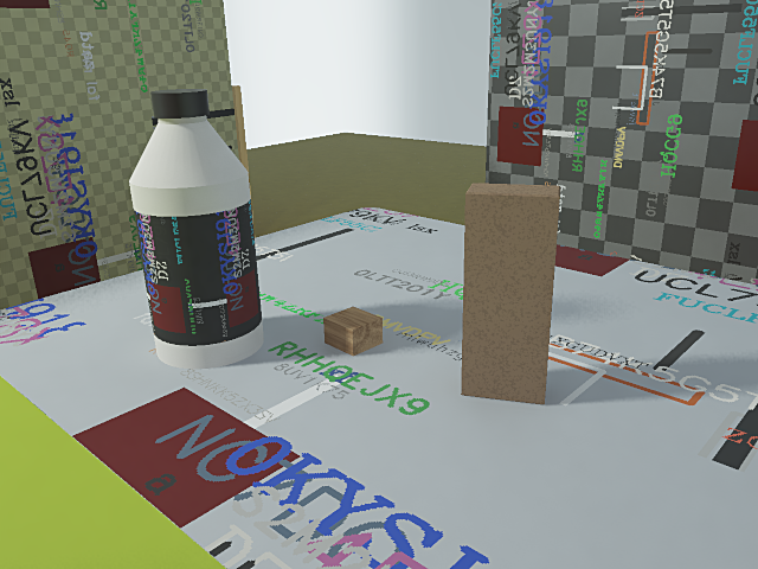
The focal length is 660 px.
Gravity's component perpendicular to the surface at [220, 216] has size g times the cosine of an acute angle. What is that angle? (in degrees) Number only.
89
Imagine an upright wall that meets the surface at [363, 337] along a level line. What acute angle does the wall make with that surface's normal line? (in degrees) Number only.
90
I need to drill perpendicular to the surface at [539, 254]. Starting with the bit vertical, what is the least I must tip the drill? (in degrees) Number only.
90
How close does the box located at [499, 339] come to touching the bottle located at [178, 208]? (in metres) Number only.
0.129
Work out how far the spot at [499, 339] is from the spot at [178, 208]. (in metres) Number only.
0.182
